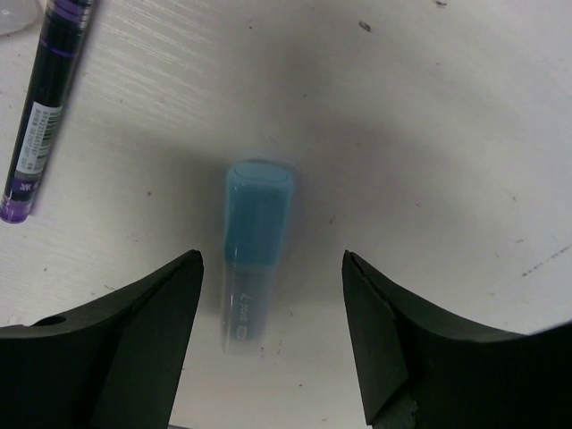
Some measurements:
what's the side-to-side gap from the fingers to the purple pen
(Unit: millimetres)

Close to 69 mm left.

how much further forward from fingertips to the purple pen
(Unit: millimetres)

About 15 mm along the axis.

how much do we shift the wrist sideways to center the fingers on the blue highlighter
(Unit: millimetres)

5 mm left to line up with the blue highlighter.

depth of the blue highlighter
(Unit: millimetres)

The blue highlighter sits about 136 mm away.

